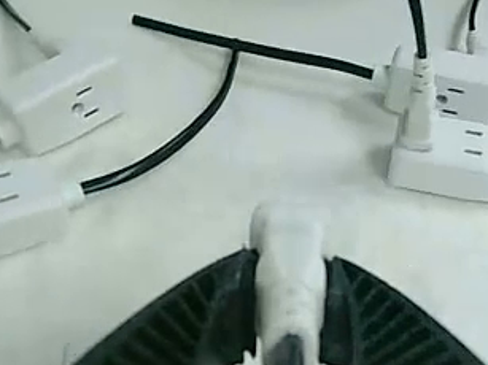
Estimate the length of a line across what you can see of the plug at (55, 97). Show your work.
Real span ≈ 3.2 cm
Edge pixels: (38, 65), (77, 136)
Span in pixels = sqrt((77 - 38)^2 + (136 - 65)^2) = 81 px
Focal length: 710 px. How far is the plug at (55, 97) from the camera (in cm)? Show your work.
Distance = focal length * real span / span in pixels = 710 * 3.2 / 81 = 28.0 cm
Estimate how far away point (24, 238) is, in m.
0.249
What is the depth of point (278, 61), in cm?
34.4
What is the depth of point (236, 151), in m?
0.297
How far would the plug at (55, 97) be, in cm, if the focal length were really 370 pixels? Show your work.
Distance = focal length * real span / span in pixels = 370 * 3.2 / 81 = 14.6 cm
